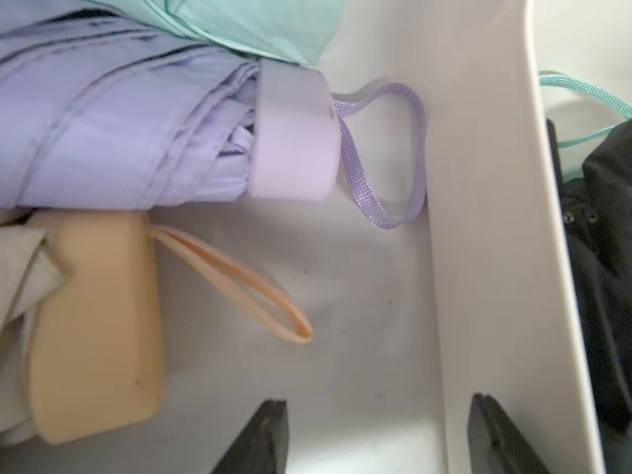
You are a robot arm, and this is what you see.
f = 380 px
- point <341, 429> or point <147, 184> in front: point <147, 184>
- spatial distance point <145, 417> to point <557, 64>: 19.7 centimeters
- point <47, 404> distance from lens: 10.1 centimeters
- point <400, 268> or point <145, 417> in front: point <145, 417>
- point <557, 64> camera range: 15.4 centimeters
